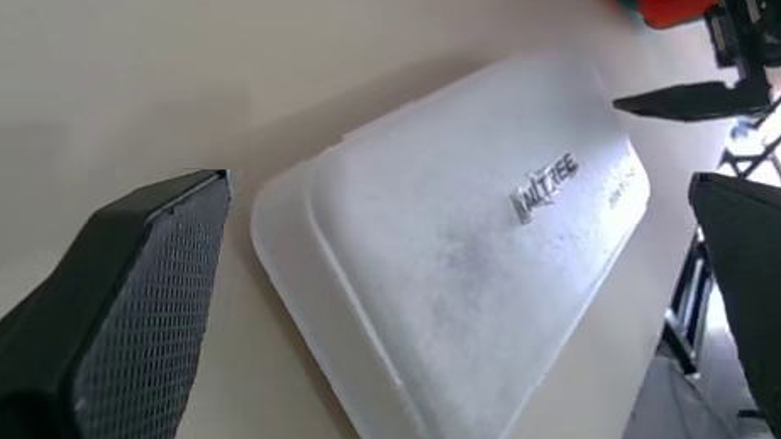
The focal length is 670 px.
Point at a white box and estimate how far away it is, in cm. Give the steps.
Pixel: (437, 253)
Edge pixels: (396, 111), (545, 373)
Span in the image = sqrt((545 - 396)^2 + (373 - 111)^2) = 301 px
Actual span: about 8.6 cm
Distance = focal length * actual span / span in the image = 670 * 8.6 / 301 = 19.1 cm
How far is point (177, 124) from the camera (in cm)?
17.3
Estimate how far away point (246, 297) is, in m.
0.171
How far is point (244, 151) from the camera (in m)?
0.189
